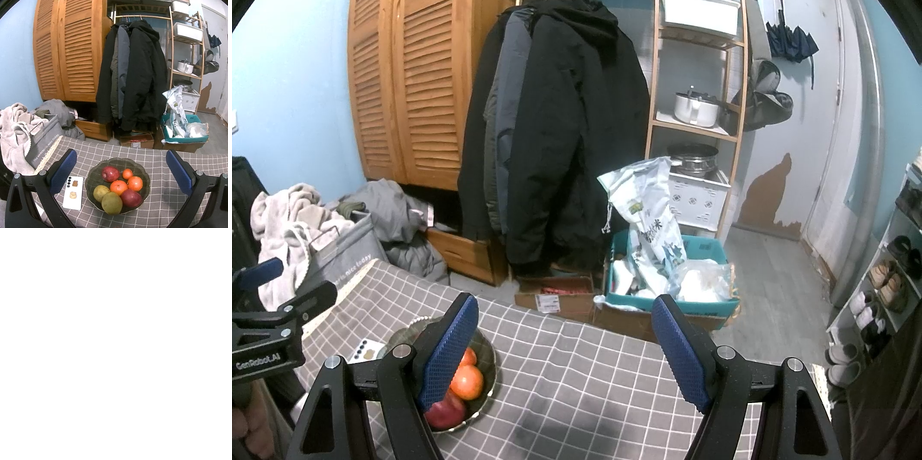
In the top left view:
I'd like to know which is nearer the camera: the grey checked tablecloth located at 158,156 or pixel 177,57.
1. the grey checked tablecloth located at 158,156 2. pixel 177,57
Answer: 1
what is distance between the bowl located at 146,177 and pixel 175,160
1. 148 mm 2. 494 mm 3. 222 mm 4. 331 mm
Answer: 4
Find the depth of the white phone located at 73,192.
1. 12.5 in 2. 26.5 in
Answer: 1
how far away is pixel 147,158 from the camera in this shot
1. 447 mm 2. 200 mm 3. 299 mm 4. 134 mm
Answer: 1
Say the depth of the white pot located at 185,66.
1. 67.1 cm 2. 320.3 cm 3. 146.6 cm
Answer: 1
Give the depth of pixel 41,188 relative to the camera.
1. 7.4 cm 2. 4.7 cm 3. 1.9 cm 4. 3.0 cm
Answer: 2
